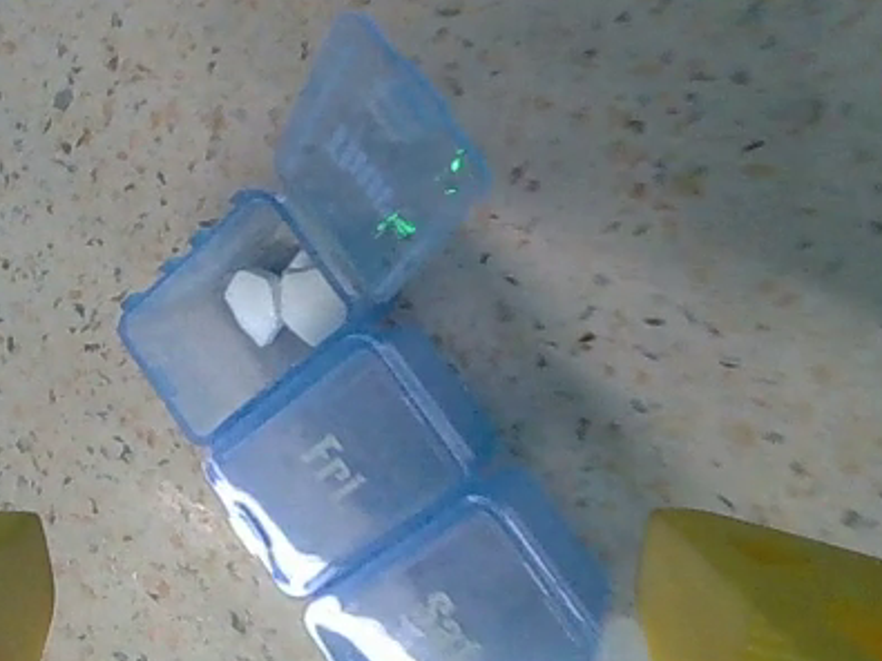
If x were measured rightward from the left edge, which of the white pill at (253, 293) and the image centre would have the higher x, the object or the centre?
the centre

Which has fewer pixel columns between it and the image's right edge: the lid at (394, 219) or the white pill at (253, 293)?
the lid

